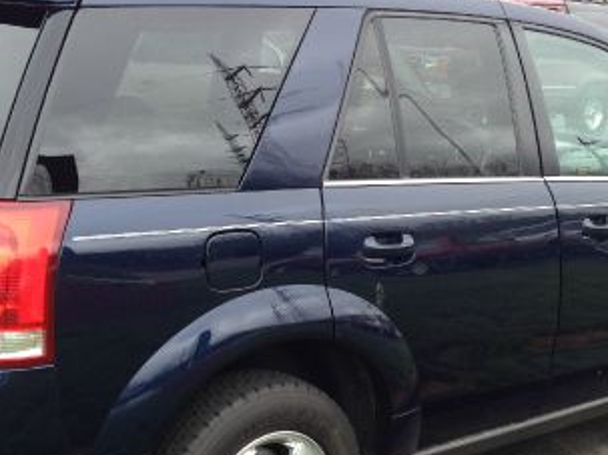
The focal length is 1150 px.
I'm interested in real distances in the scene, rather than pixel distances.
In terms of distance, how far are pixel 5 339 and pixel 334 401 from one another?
1.08m

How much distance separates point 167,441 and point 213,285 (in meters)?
0.44

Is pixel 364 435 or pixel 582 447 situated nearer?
pixel 364 435

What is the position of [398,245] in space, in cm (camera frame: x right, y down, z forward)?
(29, 6, 348)

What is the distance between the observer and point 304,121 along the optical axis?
11.1ft

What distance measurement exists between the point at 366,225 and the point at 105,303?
90 cm

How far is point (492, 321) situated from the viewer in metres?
3.79

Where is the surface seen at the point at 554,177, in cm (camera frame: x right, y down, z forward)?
(88, -18, 406)

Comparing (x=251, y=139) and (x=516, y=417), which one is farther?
(x=516, y=417)

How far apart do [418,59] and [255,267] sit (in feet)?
3.43

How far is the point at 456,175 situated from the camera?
376 cm

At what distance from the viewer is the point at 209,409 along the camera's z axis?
3108mm

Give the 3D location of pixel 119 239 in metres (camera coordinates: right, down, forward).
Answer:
(-0.46, 0.03, 2.89)

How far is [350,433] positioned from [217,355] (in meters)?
0.60

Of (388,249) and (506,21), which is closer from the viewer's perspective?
(388,249)

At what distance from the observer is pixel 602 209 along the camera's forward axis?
163 inches

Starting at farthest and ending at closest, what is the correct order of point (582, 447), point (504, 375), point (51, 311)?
point (582, 447), point (504, 375), point (51, 311)

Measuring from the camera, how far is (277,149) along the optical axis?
331cm

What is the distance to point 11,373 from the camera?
9.01 feet

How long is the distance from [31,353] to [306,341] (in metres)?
0.86

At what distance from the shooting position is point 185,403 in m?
3.06

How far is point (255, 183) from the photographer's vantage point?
322 cm

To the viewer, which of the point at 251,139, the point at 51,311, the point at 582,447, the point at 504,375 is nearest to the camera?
the point at 51,311
